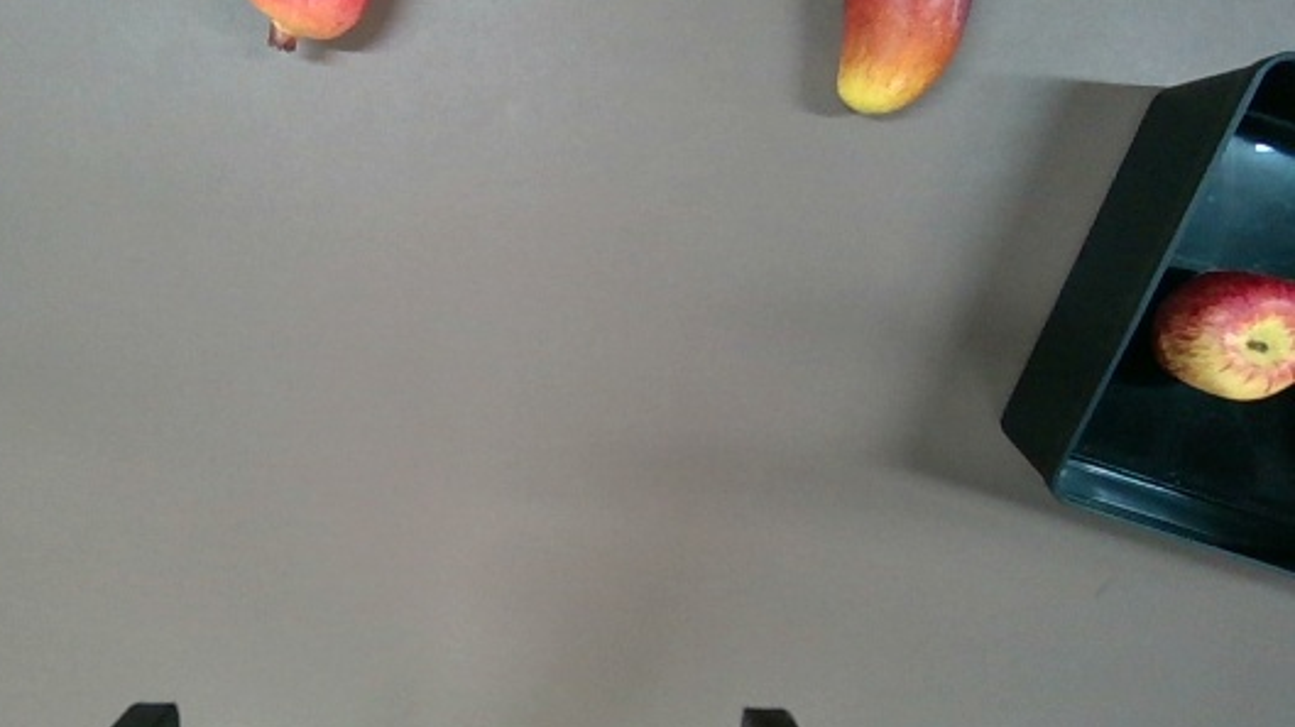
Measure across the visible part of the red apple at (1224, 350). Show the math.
True span ≈ 6.9 cm
Opposite edges: (1224, 272), (1224, 397)
Span in pixels = 397 - 272 = 125 px
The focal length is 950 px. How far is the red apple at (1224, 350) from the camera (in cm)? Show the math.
Depth = focal length * true span / span in pixels = 950 * 6.9 / 125 = 52.4 cm
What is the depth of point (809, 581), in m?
0.647
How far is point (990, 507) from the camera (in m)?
0.621
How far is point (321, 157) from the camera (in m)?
0.601
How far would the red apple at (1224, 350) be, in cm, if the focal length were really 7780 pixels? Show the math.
Depth = focal length * true span / span in pixels = 7780 * 6.9 / 125 = 429.5 cm
